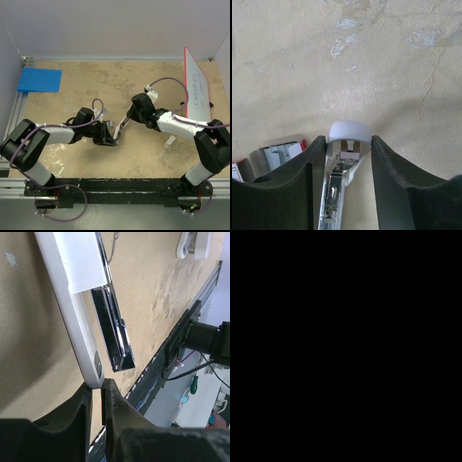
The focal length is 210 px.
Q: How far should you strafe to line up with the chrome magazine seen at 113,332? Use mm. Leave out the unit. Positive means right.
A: +9
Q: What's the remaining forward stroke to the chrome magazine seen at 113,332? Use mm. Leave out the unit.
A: 11
